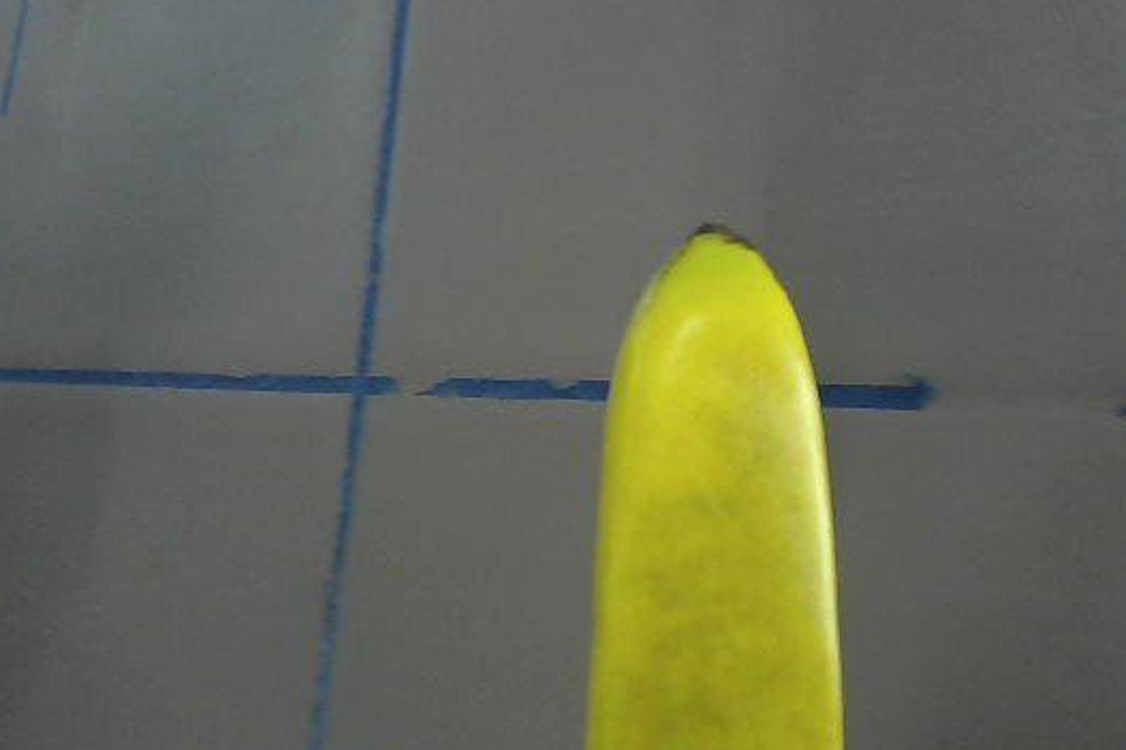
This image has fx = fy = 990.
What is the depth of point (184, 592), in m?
0.59
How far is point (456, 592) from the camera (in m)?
0.50
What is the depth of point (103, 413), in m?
0.65
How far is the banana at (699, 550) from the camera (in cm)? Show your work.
Actual size: about 2.9 cm
Edge pixels: (597, 550), (832, 550)
Size in the image = 832 - 597 = 235 px
Distance from the camera = focal length * actual size / size in the image = 990 * 2.9 / 235 = 12.2 cm
